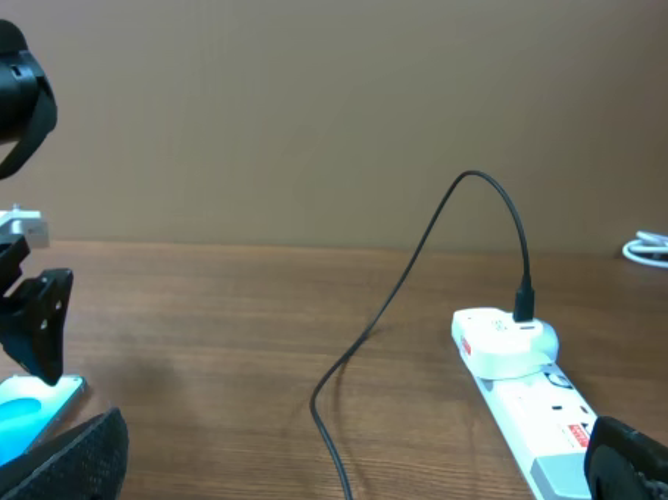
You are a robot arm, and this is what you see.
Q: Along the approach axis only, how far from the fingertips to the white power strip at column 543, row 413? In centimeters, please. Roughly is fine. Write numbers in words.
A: eighteen centimetres
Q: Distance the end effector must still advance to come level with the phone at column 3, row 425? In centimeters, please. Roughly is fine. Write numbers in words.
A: eighteen centimetres
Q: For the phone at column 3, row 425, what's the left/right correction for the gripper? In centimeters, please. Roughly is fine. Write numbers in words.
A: left by twenty-five centimetres
